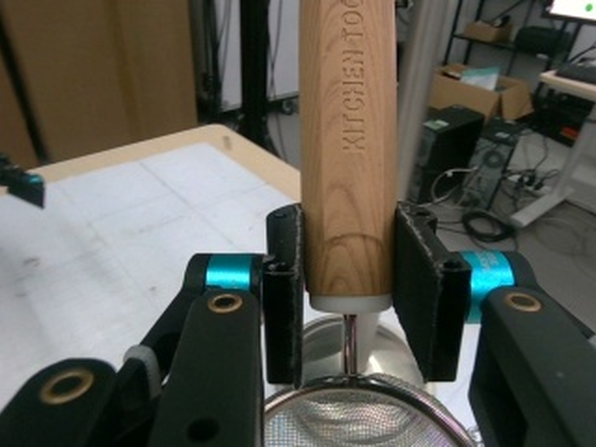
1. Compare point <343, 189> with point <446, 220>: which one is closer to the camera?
point <343, 189>
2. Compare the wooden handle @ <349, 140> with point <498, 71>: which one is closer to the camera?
the wooden handle @ <349, 140>
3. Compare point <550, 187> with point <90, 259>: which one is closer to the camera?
point <90, 259>
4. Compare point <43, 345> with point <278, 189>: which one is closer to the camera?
point <43, 345>
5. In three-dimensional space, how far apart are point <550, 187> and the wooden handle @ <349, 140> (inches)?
roughly 87.1 inches
